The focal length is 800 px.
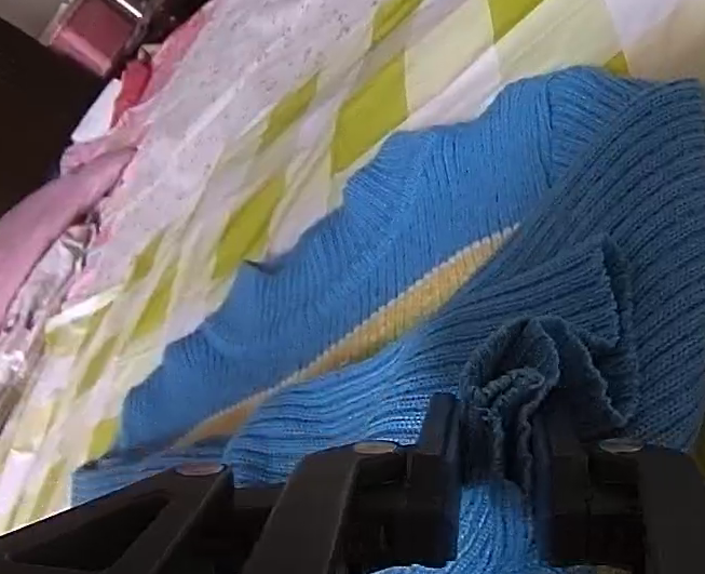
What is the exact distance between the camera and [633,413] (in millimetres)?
153

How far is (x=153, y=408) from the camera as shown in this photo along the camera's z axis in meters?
0.397

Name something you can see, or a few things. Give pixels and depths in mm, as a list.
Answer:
- sweater (602,205): 188 mm
- bunched sleeve cuff (527,368): 140 mm

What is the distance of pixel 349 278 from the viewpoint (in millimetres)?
308

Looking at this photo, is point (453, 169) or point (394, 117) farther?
point (394, 117)

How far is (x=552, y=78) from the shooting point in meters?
0.253

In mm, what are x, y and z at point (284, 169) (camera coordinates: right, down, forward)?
(-41, -69, 473)

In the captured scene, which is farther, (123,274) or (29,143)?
(29,143)

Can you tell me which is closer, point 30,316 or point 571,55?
point 571,55

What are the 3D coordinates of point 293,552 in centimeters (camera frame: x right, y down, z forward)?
(-0.6, 2.5, 7.5)

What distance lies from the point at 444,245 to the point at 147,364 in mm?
279

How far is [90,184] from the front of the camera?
108.8 cm

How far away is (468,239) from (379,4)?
31.3 cm

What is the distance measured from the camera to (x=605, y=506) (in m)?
0.091

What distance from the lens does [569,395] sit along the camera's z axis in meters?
0.129

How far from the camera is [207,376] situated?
1.218 feet

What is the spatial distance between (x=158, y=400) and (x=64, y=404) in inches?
11.13

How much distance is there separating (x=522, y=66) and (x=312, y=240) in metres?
0.115
